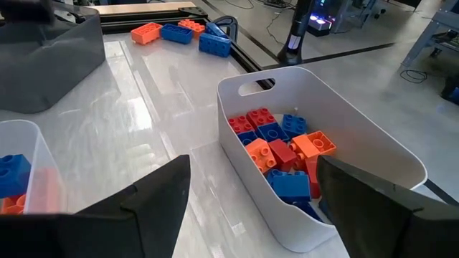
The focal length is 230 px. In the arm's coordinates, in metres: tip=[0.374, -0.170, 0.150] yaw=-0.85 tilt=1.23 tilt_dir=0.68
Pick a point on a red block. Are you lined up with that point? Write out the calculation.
Red block: at (284, 154)
Going straight down, the gripper lands: below the picture
Offset right in the picture ≈ 0.064 m
Offset up in the picture ≈ 0.111 m
Picture right, in the arm's axes = (cos(yaw), sin(yaw)) = (cos(-0.85), sin(-0.85)) = (0.660, -0.751)
Picture up, in the arm's axes = (-sin(yaw), cos(yaw)) = (0.751, 0.660)
Move = offset right · picture right + offset up · picture up = 0.064 · (0.660, -0.751) + 0.111 · (0.751, 0.660) = (0.126, 0.025) m
Target = tip + move = (0.374, -0.170) + (0.126, 0.025) = (0.500, -0.145) m
Distance to move = √(0.126² + 0.025²) = 0.128 m
Lined up (within 0.02 m)? 0.128 ≥ 0.02, so no
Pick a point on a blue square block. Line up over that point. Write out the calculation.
Blue square block: at (294, 122)
Going straight down, the gripper lands: below the picture
Offset right in the picture ≈ 0.092 m
Offset up in the picture ≈ 0.177 m
Picture right, in the arm's axes = (cos(yaw), sin(yaw)) = (cos(-0.85), sin(-0.85)) = (0.660, -0.751)
Picture up, in the arm's axes = (-sin(yaw), cos(yaw)) = (0.751, 0.660)
Move = offset right · picture right + offset up · picture up = 0.092 · (0.660, -0.751) + 0.177 · (0.751, 0.660) = (0.194, 0.048) m
Target = tip + move = (0.374, -0.170) + (0.194, 0.048) = (0.568, -0.122) m
Distance to move = √(0.194² + 0.048²) = 0.200 m
Already lined up (within 0.02 m)? 0.200 ≥ 0.02, so no
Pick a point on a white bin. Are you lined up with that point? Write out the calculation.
White bin: at (300, 95)
Going straight down, the gripper lands: below the picture
Offset right in the picture ≈ 0.101 m
Offset up in the picture ≈ 0.210 m
Picture right, in the arm's axes = (cos(yaw), sin(yaw)) = (cos(-0.85), sin(-0.85)) = (0.660, -0.751)
Picture up, in the arm's axes = (-sin(yaw), cos(yaw)) = (0.751, 0.660)
Move = offset right · picture right + offset up · picture up = 0.101 · (0.660, -0.751) + 0.210 · (0.751, 0.660) = (0.224, 0.063) m
Target = tip + move = (0.374, -0.170) + (0.224, 0.063) = (0.598, -0.107) m
Distance to move = √(0.224² + 0.063²) = 0.233 m
Lined up (within 0.02 m)? 0.233 ≥ 0.02, so no
